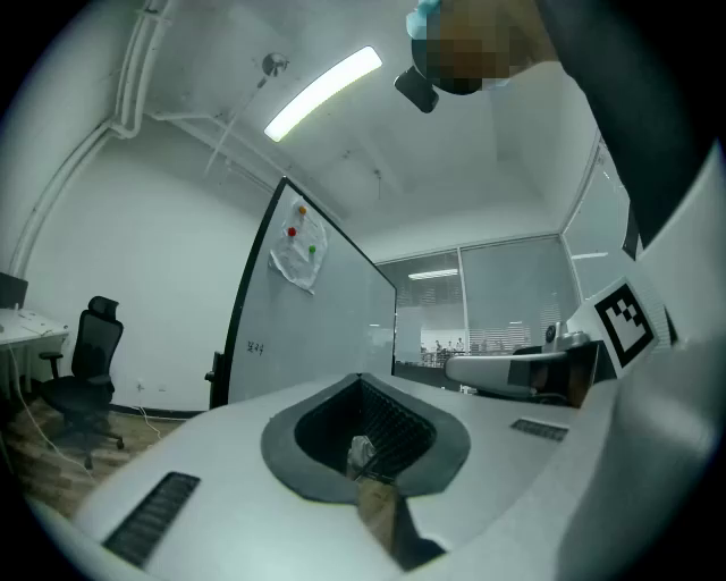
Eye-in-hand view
Question: If I'm looking through this camera, how far away is the spot at pixel (408, 321)? Report lengths in metres. Leave out the unit.
Answer: 1.93

Question: closer one? the spot at pixel (481, 209) / the whiteboard at (319, 330)
Answer: whiteboard at (319, 330)

Question: Which object lies further away from the lens, the spot at pixel (251, 235) or the spot at pixel (381, 345)?
Answer: spot at pixel (251, 235)

Question: What is the depth value of the spot at pixel (343, 207)? Report lengths in metres. Leave out the unit.
Answer: 2.89

Question: nearer the camera? the spot at pixel (495, 250) or the spot at pixel (342, 441)
Answer: spot at pixel (342, 441)

Question: If you stretched a string from the whiteboard at (319, 330) straight to the spot at pixel (251, 235), how long would it be? Report lengths in metres. Leave out the unit.
Answer: 2.05

